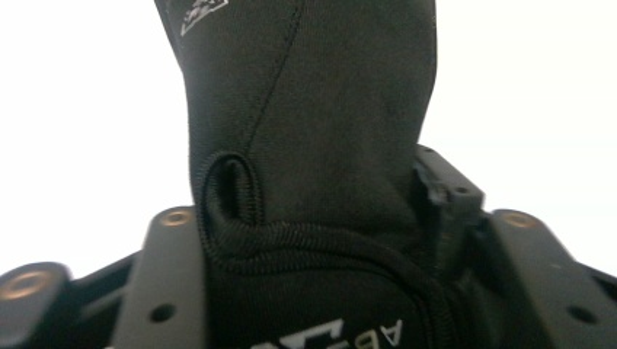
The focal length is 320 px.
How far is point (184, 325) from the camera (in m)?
0.052
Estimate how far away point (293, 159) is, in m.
0.074
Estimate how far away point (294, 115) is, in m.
0.072
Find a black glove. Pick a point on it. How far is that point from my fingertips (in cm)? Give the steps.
Where the fingertips would meet: pixel (336, 180), depth: about 11.2 cm
Black glove: pixel (309, 71), depth: about 7.1 cm
Ahead = object depth - fingertip depth = 7.1 - 11.2 = -4.1 cm
Right of the fingertips: about -1.0 cm
Down from the fingertips: about -2.5 cm
Straight-line distance = sqrt(ahead^2 + right^2 + down^2) = sqrt((-4.1)^2 + (-1.0)^2 + (-2.5)^2) = 4.9 cm
